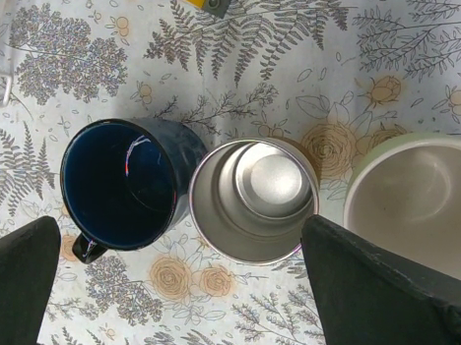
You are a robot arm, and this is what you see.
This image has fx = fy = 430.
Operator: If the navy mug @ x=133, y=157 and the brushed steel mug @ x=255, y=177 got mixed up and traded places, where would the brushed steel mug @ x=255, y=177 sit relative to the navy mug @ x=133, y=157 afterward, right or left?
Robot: Left.
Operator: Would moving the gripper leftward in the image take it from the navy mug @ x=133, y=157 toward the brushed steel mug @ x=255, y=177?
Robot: No.
